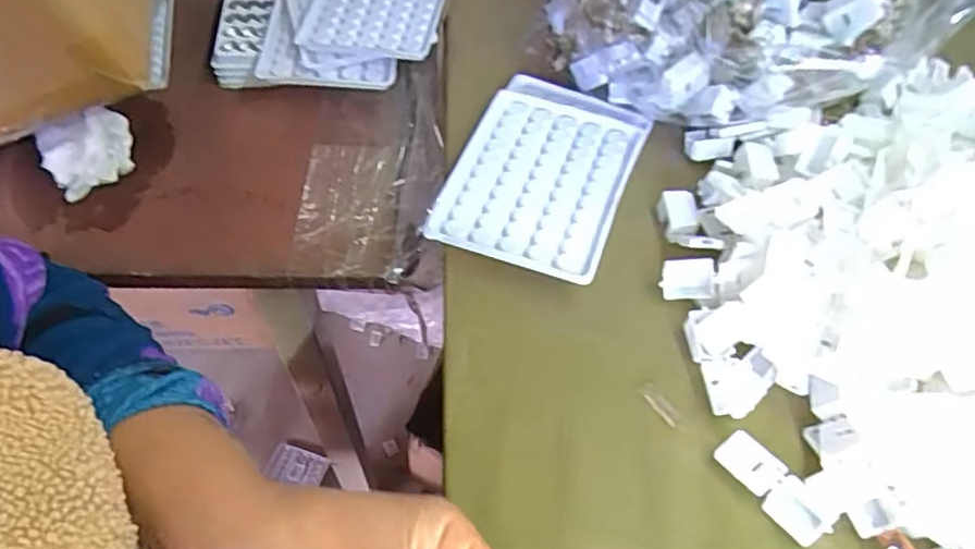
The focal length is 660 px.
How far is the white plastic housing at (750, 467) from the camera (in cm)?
30.9
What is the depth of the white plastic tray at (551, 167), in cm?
38.6
